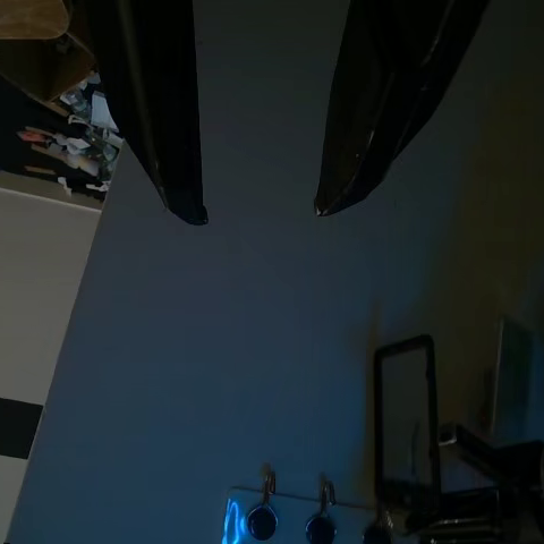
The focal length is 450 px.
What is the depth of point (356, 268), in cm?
41.2
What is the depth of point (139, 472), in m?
0.339
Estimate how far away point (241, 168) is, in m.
0.407
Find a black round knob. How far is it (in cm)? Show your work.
Position in the image: (320, 527)
Endpoints: (306, 529), (336, 529)
Size in the image = 336 − 306 = 30 px
Physical size ≈ 2.4 cm
Depth = focal length × physical size ÷ size in the image = 450 × 2.4 ÷ 30 = 36.0 cm
